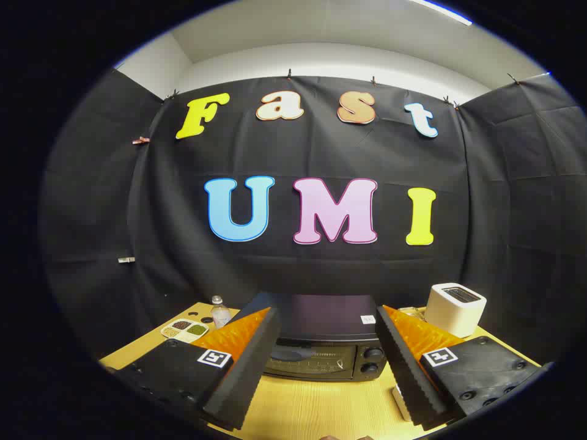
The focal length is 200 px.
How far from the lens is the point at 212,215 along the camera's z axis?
877 mm

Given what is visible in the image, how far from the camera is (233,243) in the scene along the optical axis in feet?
2.836

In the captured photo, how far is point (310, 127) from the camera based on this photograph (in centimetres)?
87.0

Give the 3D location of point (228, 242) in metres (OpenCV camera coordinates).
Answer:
(-0.293, 0.111, 0.865)

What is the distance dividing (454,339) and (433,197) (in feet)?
3.254

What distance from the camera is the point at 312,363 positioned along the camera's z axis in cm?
28.9

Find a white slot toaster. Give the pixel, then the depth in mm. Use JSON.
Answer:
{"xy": [455, 308], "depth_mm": 363}

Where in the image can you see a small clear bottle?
(219, 311)

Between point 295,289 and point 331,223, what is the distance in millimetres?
368

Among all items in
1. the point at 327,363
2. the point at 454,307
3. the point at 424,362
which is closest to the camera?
the point at 424,362

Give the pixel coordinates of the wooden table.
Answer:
(309, 406)

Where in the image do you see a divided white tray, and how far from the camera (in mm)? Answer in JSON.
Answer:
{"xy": [184, 330], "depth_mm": 515}

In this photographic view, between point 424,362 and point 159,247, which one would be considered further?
point 159,247

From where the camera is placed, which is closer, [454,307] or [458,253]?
[454,307]

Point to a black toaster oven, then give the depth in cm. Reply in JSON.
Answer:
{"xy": [326, 342], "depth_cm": 28.6}

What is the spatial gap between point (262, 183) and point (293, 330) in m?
0.704

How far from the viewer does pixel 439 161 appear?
2.745ft

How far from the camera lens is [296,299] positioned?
0.492 metres

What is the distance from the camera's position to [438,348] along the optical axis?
58 mm

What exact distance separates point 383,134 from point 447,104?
0.767 m

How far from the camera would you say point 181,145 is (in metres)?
0.894

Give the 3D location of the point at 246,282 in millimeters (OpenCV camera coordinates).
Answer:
(-218, 313, 846)
